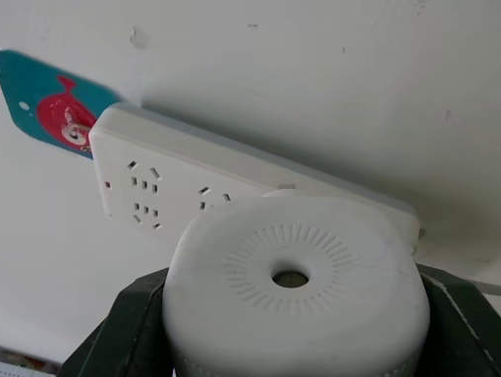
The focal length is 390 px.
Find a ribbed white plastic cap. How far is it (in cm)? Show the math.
Pixel: (296, 304)
Edges: (167, 331), (426, 331)
Size in pixels = 426 - 167 = 259 px
Physical size ≈ 5.0 cm
Depth = focal length * physical size / size in pixels = 390 * 5.0 / 259 = 7.5 cm
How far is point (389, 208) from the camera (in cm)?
19.2
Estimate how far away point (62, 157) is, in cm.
26.8
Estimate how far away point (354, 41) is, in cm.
15.7
